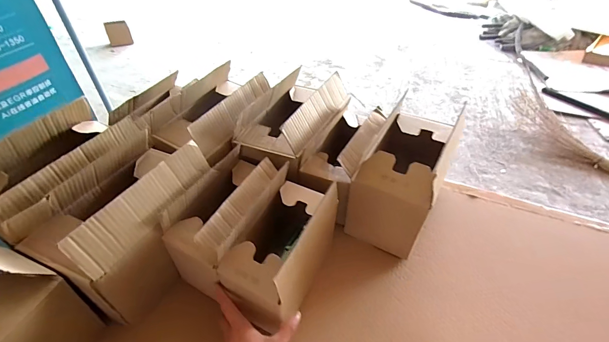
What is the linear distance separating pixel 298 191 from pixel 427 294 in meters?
0.295

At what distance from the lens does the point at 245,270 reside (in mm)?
427

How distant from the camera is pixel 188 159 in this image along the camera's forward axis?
0.490 meters

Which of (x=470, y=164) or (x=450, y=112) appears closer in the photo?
(x=470, y=164)

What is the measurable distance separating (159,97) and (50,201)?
1.129 feet

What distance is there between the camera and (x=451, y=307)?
550 millimetres

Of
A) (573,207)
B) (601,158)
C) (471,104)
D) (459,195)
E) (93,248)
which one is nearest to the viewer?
(93,248)

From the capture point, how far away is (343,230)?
0.625 meters

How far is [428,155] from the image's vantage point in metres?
0.598

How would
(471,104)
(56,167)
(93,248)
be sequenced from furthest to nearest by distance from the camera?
(471,104) > (56,167) > (93,248)

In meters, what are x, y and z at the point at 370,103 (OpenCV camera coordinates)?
(0.494, -0.509, 2.356)

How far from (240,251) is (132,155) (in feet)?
0.807

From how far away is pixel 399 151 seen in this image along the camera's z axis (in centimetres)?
62.0

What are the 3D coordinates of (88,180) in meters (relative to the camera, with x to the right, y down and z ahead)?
(-0.313, 0.013, 0.455)

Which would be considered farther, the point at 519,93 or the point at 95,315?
the point at 519,93

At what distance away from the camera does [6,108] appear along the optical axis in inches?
28.21

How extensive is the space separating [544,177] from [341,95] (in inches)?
69.71

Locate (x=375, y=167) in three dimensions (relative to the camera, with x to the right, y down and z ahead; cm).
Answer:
(11.9, -0.6, 52.2)

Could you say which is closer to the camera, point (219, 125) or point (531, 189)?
point (219, 125)

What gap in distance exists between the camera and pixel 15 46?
70.9 centimetres

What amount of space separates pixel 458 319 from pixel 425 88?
2.288m

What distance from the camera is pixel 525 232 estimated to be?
643mm

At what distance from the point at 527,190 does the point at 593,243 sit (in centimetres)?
129.6
